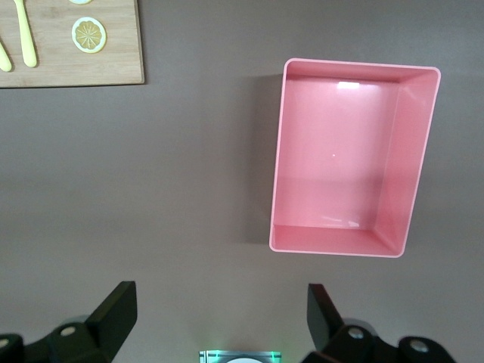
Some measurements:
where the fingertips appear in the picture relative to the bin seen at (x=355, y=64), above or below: below
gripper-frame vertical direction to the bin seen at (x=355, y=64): up
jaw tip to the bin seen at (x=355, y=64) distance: 41.6 cm
